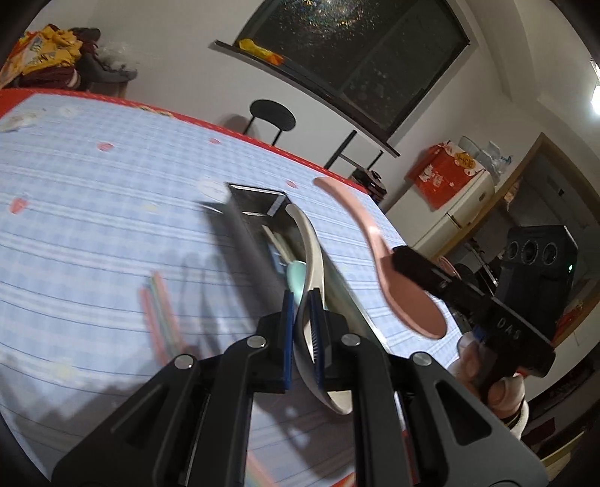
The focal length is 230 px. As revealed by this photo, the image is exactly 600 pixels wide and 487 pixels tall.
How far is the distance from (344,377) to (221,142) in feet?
1.558

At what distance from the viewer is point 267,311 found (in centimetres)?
22.1

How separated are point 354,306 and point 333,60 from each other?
1491 millimetres

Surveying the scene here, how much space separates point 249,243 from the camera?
22.7 cm

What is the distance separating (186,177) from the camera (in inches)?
11.45

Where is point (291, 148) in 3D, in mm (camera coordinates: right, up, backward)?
(-57, 592, -1414)

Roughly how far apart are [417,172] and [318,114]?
1.104 m

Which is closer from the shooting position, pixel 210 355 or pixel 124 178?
pixel 210 355

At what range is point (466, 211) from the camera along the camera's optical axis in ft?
5.113

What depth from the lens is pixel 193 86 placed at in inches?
34.98

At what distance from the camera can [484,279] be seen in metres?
2.645

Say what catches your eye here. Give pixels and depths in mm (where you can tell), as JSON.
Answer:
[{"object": "cream plastic spoon", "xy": [311, 258], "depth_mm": 138}, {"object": "blue checked counter", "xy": [93, 224]}, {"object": "long stainless steel utensil tray", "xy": [259, 209], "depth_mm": 326}, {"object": "pink plastic spoon", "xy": [405, 300], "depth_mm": 133}]

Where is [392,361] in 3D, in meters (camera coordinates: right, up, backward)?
(0.033, -0.044, -0.070)

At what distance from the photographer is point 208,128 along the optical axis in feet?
1.464

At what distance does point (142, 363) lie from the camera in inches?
4.71

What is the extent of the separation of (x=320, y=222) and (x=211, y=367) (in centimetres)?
37.5

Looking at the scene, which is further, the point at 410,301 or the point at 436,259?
the point at 436,259

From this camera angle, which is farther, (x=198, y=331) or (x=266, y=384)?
(x=198, y=331)
